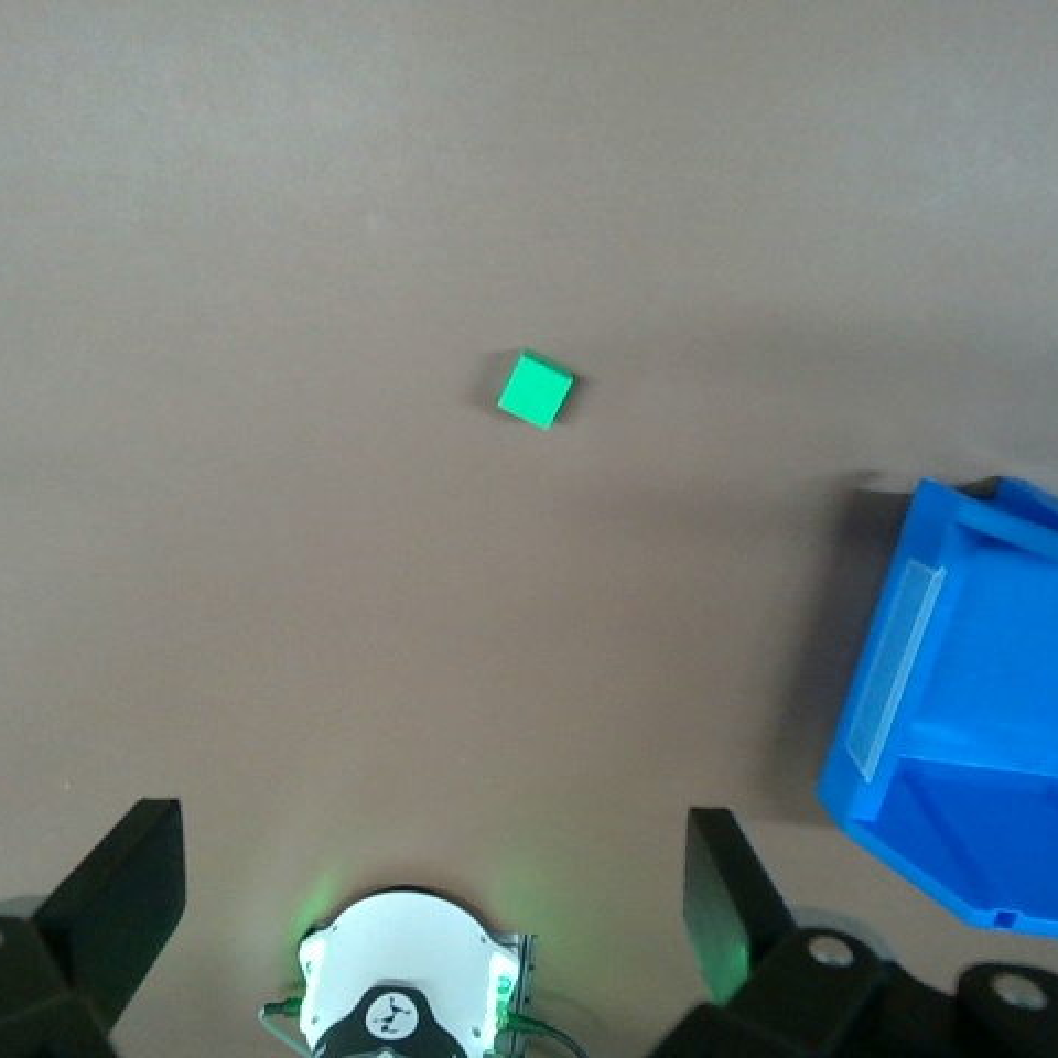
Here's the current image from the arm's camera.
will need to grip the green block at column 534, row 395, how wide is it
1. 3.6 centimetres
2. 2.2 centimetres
1. 3.6 centimetres
